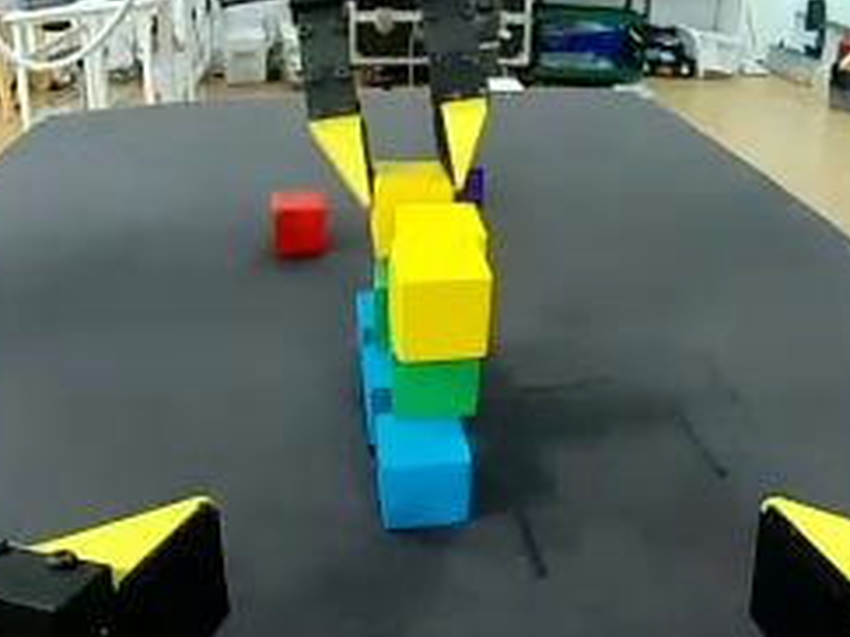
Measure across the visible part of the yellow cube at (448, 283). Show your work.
Physical size ≈ 3.1 cm
Endpoints: (390, 283), (491, 283)
Size in the image = 491 - 390 = 101 px
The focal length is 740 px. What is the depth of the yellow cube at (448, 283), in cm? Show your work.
Depth = focal length * physical size / size in the image = 740 * 3.1 / 101 = 22.7 cm
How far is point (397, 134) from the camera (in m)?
0.641
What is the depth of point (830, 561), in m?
0.079
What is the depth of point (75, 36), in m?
2.657
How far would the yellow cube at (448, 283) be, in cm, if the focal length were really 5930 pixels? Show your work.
Depth = focal length * physical size / size in the image = 5930 * 3.1 / 101 = 182.0 cm
